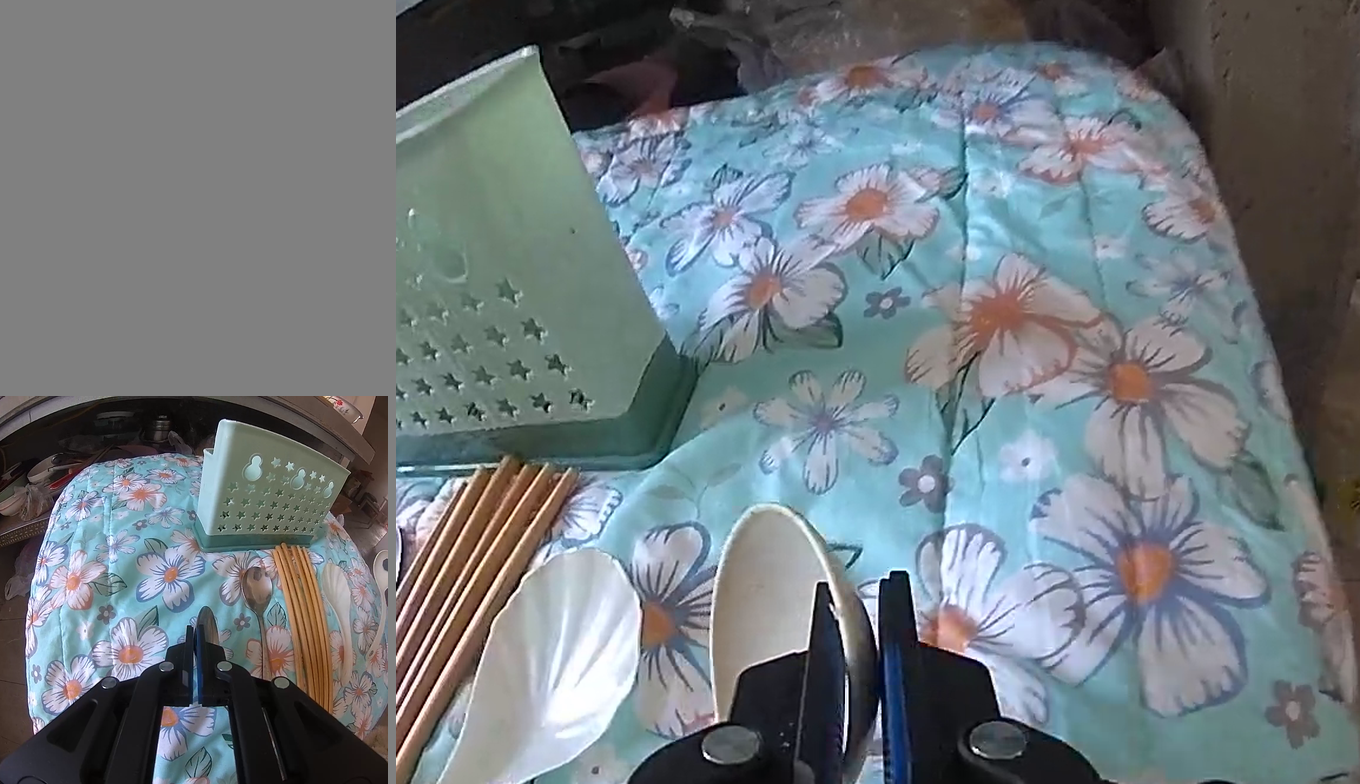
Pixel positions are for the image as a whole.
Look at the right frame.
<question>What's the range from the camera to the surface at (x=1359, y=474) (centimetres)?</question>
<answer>59.7 cm.</answer>
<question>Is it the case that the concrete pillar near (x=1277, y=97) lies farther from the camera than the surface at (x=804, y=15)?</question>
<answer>no</answer>
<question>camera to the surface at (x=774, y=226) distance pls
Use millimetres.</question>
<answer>Its depth is about 327 mm.</answer>
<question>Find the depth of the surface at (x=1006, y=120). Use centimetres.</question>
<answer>Roughly 35.1 cm from the viewpoint.</answer>
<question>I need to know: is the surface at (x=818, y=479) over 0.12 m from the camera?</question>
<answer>yes</answer>
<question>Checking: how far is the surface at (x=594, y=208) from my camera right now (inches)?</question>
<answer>9.2 in from the camera.</answer>
